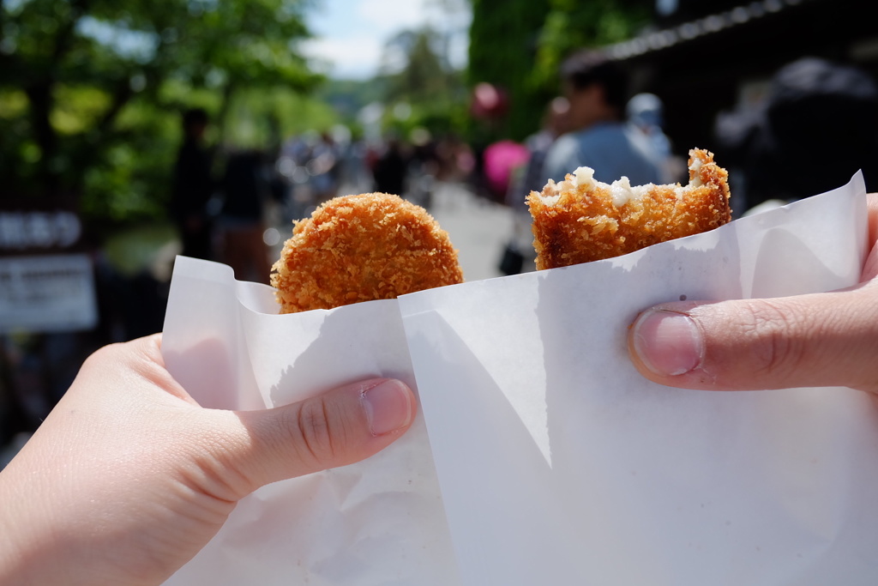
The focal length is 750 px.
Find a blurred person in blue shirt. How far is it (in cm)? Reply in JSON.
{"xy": [600, 126], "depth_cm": 310.9}
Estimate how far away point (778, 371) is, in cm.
167.0
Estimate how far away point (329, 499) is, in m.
1.777
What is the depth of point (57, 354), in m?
3.370
